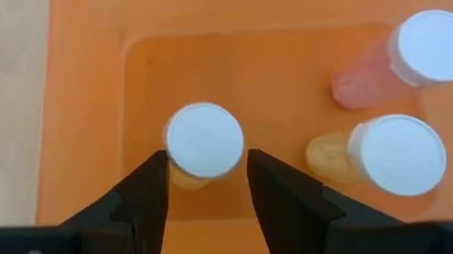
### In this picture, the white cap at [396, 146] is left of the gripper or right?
right

